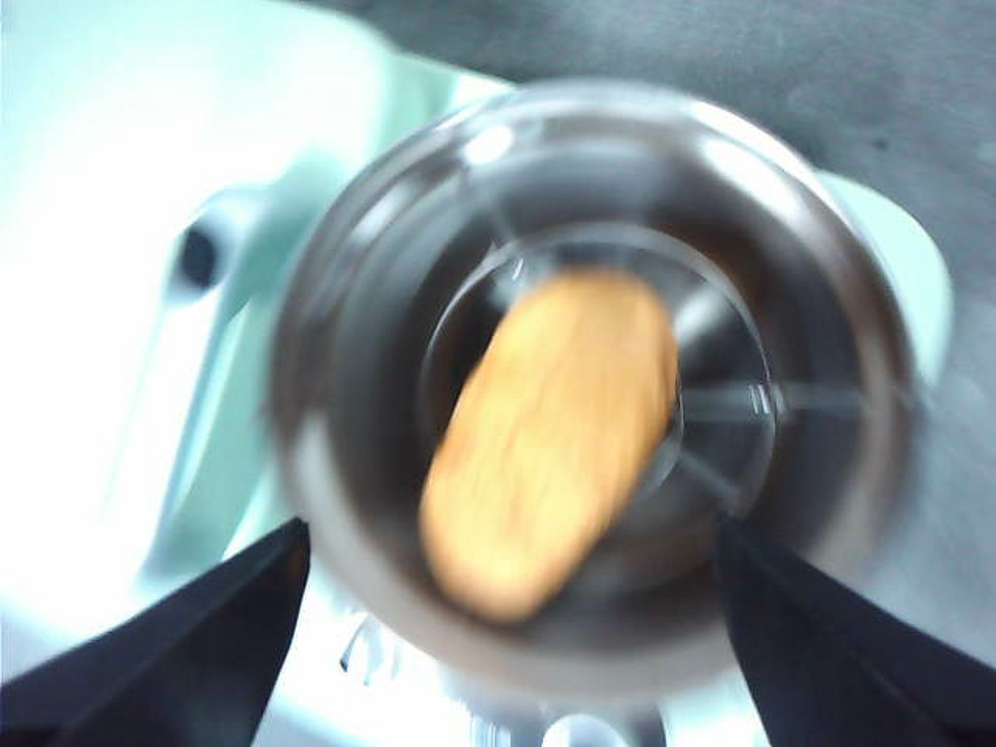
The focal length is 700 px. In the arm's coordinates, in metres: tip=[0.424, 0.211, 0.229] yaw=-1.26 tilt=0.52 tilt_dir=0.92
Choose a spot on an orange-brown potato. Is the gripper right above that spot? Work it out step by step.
Orange-brown potato: at (562, 411)
Going straight down, the gripper lands at: (577, 501)
Gap right in the picture ≈ -0.003 m
Gap up in the picture ≈ 0.022 m
Picture right, in the arm's axes = (cos(yaw), sin(yaw)) = (cos(-1.26), sin(-1.26)) = (0.306, -0.952)
Picture up, in the arm's axes = (-sin(yaw), cos(yaw)) = (0.952, 0.306)
Move = gap right · picture right + gap up · picture up = -0.003 · (0.306, -0.952) + 0.022 · (0.952, 0.306) = (0.020, 0.010) m
New position = tip + move = (0.424, 0.211) + (0.020, 0.010) = (0.444, 0.221) m
Distance to move = √(0.020² + 0.010²) = 0.022 m
Lined up (within 0.02 m)? 0.022 ≥ 0.02, so no
